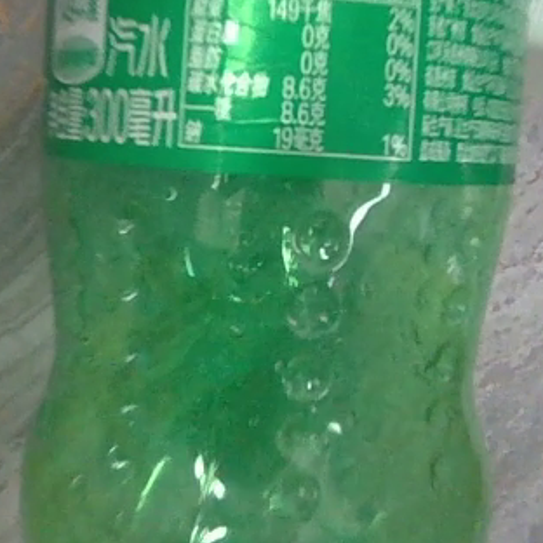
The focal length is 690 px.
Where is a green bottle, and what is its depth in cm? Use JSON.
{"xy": [279, 101], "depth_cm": 6.3}
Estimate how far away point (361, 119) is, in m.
0.06
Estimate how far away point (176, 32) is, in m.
0.06
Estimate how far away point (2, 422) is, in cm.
11.7
